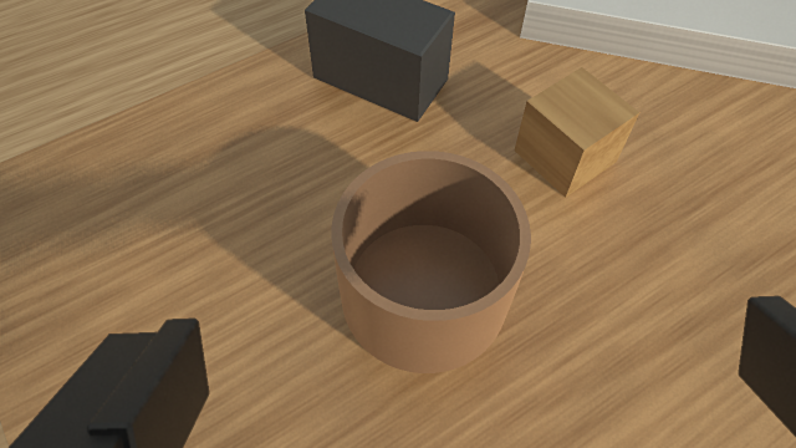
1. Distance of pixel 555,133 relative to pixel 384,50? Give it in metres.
0.064 m
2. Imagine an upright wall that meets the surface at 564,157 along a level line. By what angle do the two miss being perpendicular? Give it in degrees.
90 degrees
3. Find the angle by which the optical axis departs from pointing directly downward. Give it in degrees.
32 degrees
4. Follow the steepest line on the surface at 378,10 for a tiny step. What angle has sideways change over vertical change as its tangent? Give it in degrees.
90 degrees
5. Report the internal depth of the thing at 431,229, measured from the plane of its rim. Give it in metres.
0.035 m
